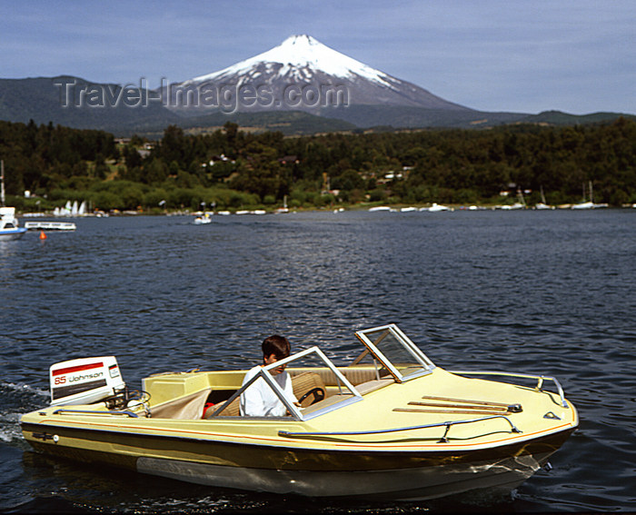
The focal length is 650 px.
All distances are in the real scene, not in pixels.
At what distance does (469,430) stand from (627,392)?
20.3 feet

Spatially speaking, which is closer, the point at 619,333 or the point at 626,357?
the point at 626,357

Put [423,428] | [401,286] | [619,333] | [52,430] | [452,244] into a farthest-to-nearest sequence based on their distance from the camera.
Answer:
1. [452,244]
2. [401,286]
3. [619,333]
4. [52,430]
5. [423,428]

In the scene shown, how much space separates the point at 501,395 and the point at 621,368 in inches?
257

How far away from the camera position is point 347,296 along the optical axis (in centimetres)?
2641

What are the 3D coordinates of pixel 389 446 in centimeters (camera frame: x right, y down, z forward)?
(79, 208, 718)

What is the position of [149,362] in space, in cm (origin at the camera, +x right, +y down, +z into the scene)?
(-399, 249, 1543)

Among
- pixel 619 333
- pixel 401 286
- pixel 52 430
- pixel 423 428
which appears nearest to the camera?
pixel 423 428

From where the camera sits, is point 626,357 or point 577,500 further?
point 626,357

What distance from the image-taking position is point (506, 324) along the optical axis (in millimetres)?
19297

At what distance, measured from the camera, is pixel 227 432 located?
787 centimetres

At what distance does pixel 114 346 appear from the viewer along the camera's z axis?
17.3 meters

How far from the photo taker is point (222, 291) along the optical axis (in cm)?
2881

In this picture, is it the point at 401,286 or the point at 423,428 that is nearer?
the point at 423,428

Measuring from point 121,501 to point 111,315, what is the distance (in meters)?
15.0

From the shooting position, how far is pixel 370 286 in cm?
2972

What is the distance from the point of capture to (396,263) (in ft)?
135

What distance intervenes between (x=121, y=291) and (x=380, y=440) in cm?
2413

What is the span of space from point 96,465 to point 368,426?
4.05 m

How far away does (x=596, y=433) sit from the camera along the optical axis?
9.97 meters

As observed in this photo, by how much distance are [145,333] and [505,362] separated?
10.2m

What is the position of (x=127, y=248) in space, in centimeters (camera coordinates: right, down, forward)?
(-1756, -84, 6019)

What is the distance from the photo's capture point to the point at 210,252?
54438 mm
